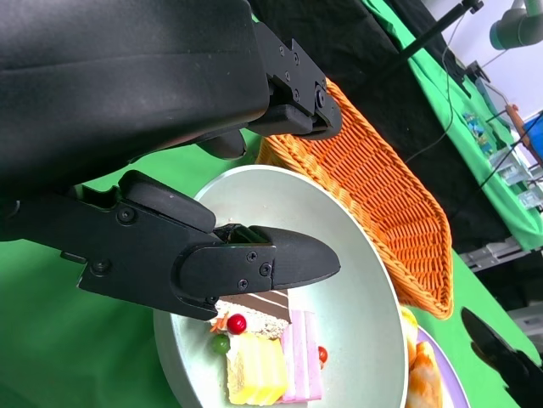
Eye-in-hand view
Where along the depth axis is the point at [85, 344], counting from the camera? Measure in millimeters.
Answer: 210mm.
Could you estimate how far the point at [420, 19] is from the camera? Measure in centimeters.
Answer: 106.8cm.
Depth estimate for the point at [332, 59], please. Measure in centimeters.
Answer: 86.2cm.
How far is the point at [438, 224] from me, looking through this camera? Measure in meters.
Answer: 0.461m.
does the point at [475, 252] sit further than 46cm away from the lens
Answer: Yes.
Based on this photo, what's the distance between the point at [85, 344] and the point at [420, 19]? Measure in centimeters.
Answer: 124.9cm.
